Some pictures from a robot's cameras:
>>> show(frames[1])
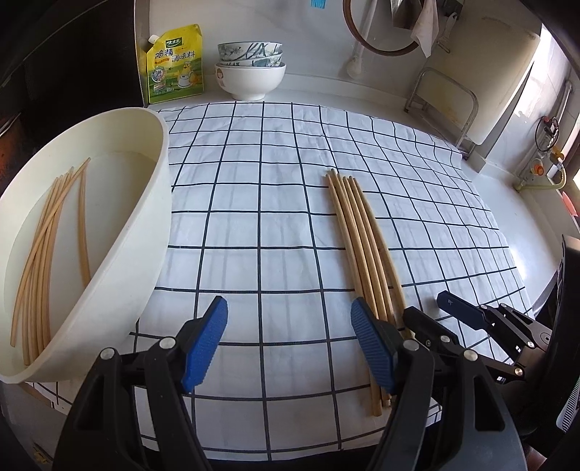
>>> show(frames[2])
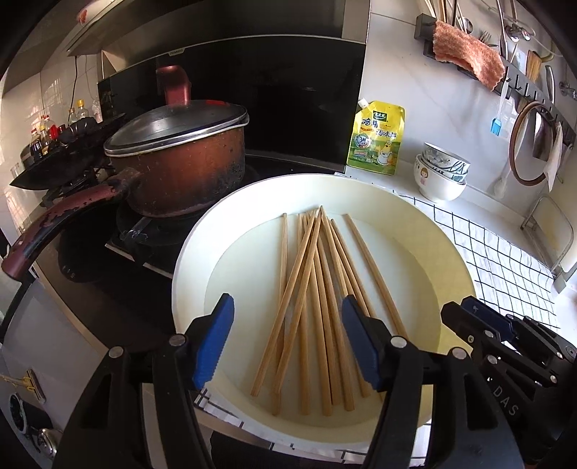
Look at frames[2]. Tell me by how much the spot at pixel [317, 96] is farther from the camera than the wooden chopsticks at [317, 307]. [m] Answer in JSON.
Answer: {"answer_m": 0.176}
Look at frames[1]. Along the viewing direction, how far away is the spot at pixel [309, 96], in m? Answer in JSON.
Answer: {"answer_m": 0.419}
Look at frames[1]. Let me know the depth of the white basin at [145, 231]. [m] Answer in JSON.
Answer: {"answer_m": 0.104}
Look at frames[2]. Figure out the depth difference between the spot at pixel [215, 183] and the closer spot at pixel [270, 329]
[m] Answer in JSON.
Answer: {"answer_m": 0.042}
